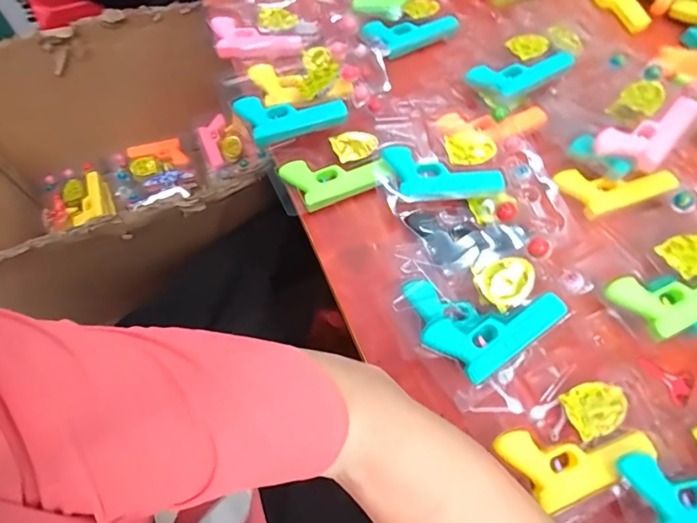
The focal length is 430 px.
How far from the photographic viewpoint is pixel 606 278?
0.414 meters

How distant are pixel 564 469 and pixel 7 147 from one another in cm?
100.3

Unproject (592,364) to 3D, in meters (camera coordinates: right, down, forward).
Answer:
(0.213, 0.090, 0.389)

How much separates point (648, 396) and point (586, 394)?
0.050 meters

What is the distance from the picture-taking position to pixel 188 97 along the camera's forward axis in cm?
91.3

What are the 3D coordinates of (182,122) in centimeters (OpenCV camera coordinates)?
(-36.9, -30.9, 94.6)

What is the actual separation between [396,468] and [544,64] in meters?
0.504

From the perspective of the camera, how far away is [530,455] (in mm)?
354

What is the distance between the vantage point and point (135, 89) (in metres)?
0.857

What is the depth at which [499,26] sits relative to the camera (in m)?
0.576

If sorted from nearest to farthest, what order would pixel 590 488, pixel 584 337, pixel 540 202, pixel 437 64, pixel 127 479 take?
pixel 127 479, pixel 590 488, pixel 584 337, pixel 540 202, pixel 437 64

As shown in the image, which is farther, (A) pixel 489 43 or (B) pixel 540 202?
(A) pixel 489 43

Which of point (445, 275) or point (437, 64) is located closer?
point (445, 275)

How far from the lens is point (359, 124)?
0.504 metres

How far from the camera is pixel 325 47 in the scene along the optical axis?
1.815 feet

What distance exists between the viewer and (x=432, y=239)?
1.339 feet

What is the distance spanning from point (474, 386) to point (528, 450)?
62 mm

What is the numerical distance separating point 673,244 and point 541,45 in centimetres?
28.9

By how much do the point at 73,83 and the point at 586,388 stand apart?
939 millimetres

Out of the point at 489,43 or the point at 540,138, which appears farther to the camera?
the point at 489,43

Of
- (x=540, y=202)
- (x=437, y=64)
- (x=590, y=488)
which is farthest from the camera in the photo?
(x=437, y=64)

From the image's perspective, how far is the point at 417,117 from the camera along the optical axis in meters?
0.505

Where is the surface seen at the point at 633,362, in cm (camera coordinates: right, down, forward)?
(24.5, 8.7, 38.5)
